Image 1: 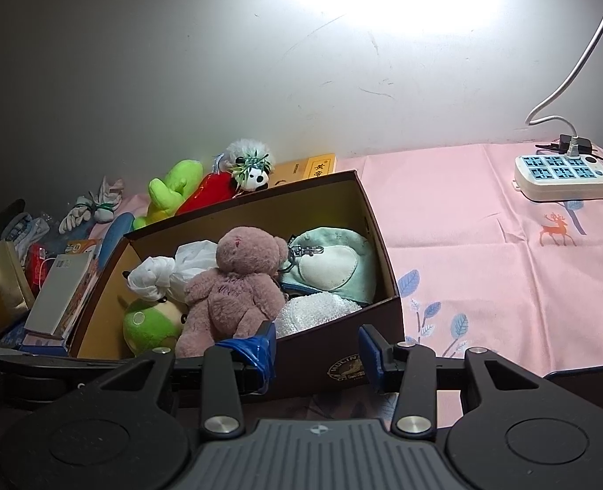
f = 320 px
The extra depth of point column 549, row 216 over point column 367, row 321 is 15 centimetres.
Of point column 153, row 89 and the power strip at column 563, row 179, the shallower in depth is the power strip at column 563, row 179.
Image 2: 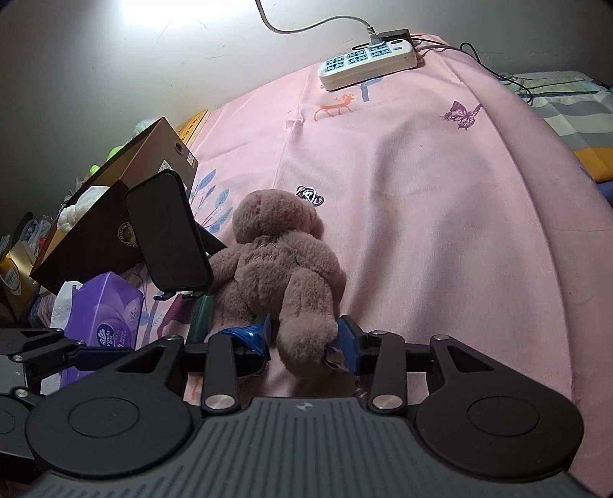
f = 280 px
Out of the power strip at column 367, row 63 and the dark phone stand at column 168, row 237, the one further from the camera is the power strip.
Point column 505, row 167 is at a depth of 19 centimetres.
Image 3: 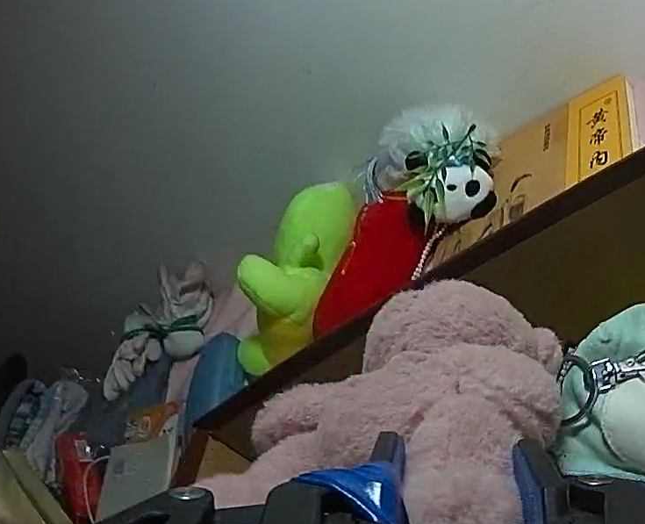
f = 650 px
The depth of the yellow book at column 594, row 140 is 47 centimetres.
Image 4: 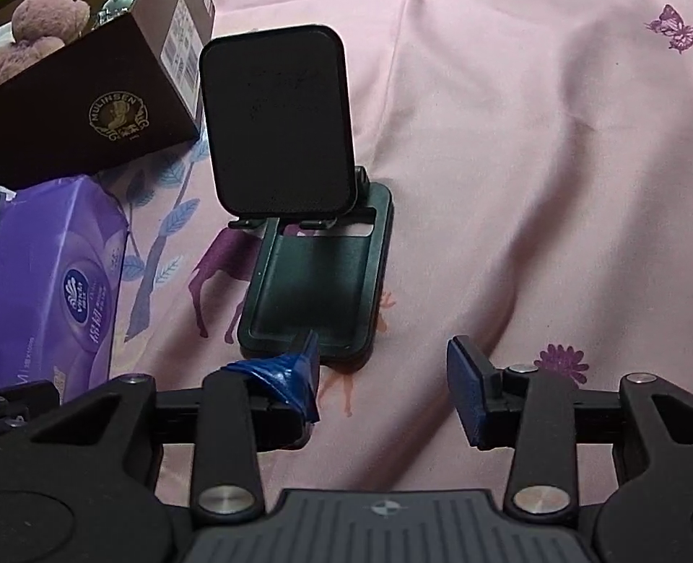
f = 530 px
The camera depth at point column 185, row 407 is 9 centimetres.
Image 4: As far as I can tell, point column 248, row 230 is 31 centimetres from the camera.
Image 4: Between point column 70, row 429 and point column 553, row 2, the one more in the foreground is point column 70, row 429.
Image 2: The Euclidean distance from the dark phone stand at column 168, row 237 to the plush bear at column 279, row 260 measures 8 centimetres.
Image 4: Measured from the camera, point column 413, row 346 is 26 centimetres away.
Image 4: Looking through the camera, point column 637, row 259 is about 25 centimetres away.
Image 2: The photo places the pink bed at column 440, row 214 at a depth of 20 centimetres.
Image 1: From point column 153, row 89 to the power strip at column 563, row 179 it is 79 centimetres.
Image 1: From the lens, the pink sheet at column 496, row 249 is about 36 centimetres away.
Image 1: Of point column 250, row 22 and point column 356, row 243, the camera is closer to point column 356, row 243.
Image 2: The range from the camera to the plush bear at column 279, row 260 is 20 centimetres.
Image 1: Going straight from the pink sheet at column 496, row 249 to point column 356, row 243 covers 18 centimetres.
